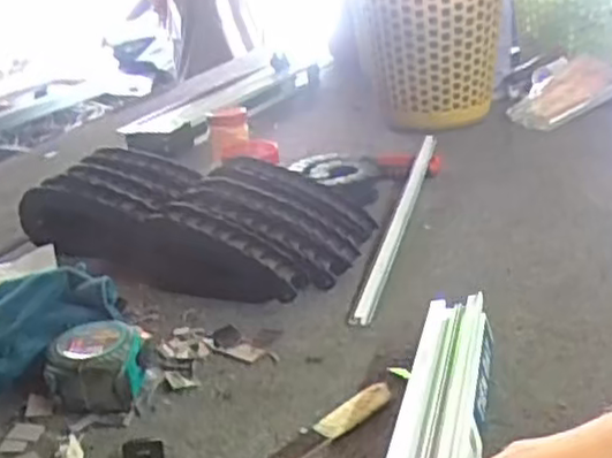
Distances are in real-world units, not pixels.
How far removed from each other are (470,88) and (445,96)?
40mm

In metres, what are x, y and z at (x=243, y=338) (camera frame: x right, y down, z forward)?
(-0.046, 0.081, 0.605)

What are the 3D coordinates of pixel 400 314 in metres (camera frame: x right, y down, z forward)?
(0.073, 0.066, 0.633)

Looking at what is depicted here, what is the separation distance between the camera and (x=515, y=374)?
55.2 centimetres

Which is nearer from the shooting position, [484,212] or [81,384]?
[81,384]

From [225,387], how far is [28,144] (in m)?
1.62

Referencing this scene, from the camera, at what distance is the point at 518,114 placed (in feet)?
3.58

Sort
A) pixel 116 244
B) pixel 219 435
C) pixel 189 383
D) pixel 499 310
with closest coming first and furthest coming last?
pixel 219 435 < pixel 189 383 < pixel 499 310 < pixel 116 244

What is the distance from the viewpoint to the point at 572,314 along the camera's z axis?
0.61 metres

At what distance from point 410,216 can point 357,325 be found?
20.2 centimetres

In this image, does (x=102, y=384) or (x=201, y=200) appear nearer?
(x=102, y=384)

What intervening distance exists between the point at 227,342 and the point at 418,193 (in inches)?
12.73

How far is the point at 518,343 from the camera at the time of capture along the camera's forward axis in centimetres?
58.7

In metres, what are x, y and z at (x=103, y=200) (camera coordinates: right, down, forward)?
(-0.178, -0.025, 0.716)

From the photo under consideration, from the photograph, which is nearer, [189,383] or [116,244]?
[189,383]

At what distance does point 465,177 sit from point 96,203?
0.41 m

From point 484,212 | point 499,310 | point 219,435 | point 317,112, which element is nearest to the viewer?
point 219,435

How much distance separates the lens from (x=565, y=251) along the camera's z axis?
715mm

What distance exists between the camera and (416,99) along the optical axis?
1.14 meters

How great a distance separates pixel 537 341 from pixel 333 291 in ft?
0.54

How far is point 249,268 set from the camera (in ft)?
2.11

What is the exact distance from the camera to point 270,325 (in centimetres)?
62.5

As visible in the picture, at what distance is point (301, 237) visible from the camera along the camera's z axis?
0.68 meters
